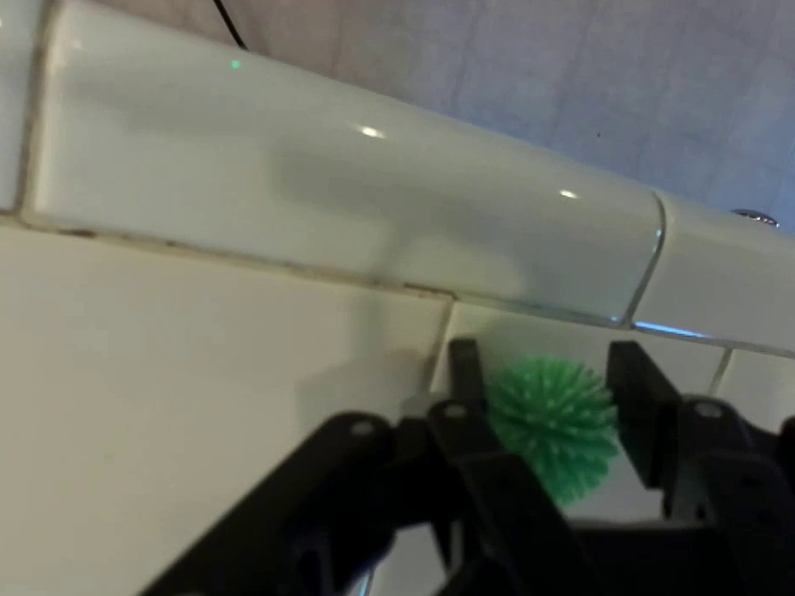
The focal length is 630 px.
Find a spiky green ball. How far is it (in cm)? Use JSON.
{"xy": [551, 406], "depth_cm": 15.6}
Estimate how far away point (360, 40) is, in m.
1.004
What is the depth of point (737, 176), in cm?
144.8
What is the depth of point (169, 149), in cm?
12.6
